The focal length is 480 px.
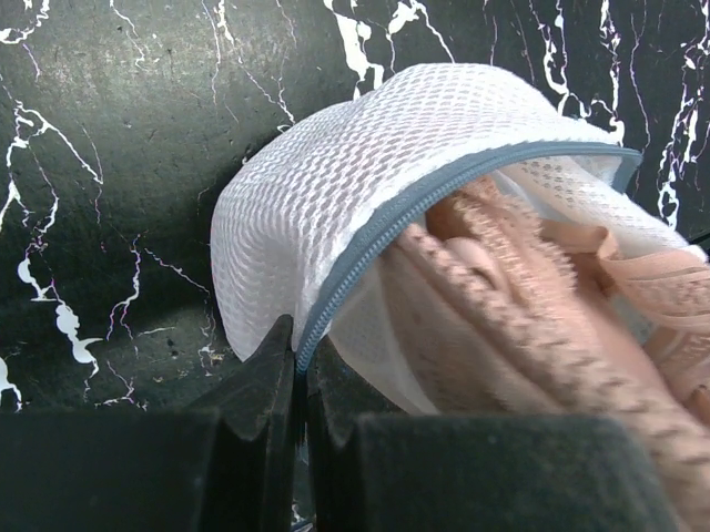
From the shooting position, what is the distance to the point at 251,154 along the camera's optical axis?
218 millimetres

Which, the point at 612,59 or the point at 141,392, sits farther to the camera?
the point at 612,59

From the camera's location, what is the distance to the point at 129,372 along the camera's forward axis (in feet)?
0.69

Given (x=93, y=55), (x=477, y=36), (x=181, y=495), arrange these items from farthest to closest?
(x=477, y=36), (x=93, y=55), (x=181, y=495)

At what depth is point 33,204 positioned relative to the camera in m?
0.18

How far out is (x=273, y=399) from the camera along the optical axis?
0.271 feet

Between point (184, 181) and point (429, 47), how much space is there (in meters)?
0.15

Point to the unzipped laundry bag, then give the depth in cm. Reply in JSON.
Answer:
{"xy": [312, 188], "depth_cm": 13.1}

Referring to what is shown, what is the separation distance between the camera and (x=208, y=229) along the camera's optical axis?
21.6 centimetres

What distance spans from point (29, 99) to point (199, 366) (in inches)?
5.31

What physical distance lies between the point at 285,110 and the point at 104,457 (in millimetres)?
212

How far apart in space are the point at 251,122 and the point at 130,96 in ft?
0.17

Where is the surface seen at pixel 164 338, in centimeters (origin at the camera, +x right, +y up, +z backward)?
(-8.9, -3.4, -21.5)

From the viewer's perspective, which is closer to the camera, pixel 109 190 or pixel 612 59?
pixel 109 190

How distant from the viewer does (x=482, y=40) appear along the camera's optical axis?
271 mm

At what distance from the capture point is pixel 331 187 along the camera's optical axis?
5.00 inches

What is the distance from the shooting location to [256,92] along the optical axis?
21.4 centimetres

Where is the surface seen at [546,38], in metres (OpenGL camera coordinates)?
(0.112, 0.135, -0.294)
